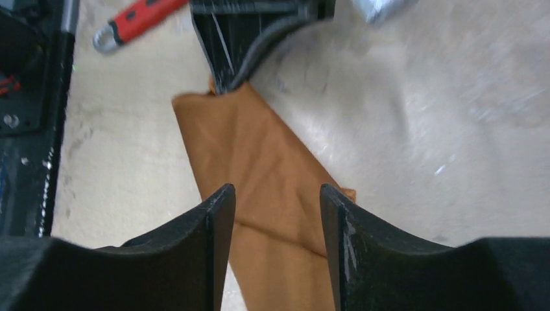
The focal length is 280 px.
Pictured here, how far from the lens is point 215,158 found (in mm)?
249

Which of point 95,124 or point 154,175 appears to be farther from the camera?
point 95,124

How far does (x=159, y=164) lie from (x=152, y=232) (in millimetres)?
215

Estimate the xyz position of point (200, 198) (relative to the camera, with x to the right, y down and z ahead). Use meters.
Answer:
(-0.074, 0.036, 0.262)

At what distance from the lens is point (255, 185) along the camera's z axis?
0.772ft

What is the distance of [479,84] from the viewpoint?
0.754 feet

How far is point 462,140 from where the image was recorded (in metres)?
0.224

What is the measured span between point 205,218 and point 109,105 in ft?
0.922

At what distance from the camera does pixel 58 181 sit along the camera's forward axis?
11.93 inches

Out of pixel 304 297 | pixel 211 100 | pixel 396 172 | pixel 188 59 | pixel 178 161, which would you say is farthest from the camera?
pixel 188 59

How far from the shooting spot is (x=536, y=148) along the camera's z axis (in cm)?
21.1

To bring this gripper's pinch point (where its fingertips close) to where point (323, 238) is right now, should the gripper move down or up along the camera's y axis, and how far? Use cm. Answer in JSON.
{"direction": "down", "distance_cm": 4.2}

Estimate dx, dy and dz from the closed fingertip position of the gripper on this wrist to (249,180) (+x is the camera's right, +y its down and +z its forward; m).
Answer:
(-0.025, 0.002, 0.090)

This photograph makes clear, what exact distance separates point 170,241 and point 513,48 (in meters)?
0.294

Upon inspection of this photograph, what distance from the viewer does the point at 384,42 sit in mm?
255

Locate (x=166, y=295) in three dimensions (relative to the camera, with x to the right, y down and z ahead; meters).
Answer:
(-0.025, 0.030, 0.061)

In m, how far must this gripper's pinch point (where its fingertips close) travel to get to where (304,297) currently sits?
0.106

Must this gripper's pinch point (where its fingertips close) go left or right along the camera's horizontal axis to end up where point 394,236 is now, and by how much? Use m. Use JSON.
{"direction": "right", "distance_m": 0.033}

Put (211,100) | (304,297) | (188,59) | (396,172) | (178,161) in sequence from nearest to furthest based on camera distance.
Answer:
(304,297)
(396,172)
(211,100)
(178,161)
(188,59)

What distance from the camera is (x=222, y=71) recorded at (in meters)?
0.236

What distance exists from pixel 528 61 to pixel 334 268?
0.804ft

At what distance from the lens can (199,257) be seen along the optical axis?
0.082 metres

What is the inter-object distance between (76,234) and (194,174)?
0.479 ft

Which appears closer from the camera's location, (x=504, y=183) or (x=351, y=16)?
(x=504, y=183)

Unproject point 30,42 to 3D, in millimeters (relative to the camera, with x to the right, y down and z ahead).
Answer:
(-285, -134, 317)

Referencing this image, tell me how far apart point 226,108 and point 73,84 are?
0.707ft
